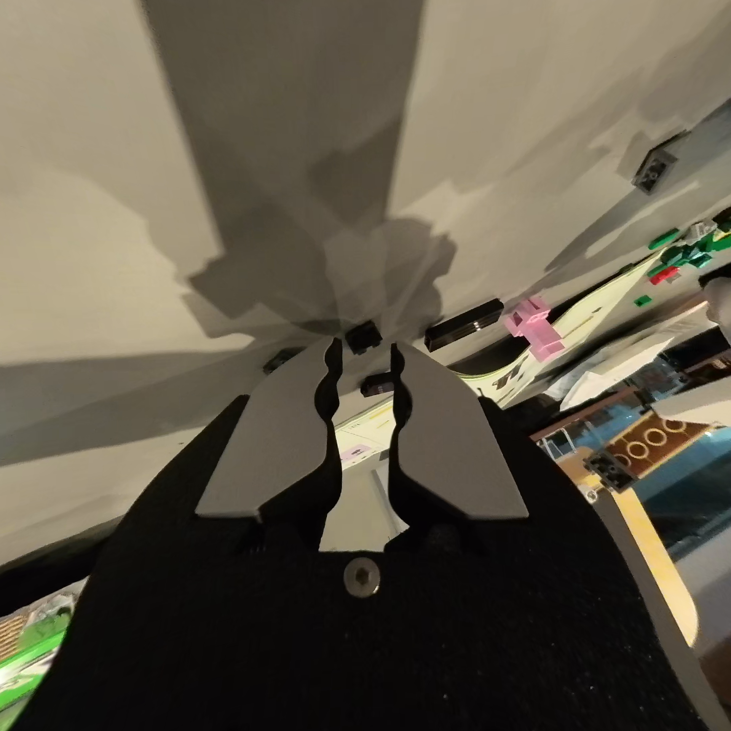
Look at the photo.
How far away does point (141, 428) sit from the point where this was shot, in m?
I'd say 0.14 m.
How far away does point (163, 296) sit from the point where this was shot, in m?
I'd say 0.09 m.
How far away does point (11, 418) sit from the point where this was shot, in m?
I'd say 0.10 m.
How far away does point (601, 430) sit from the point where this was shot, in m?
I'd say 4.24 m.
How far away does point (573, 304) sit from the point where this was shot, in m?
I'd say 0.26 m.
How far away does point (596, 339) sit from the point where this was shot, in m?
I'd say 0.42 m.
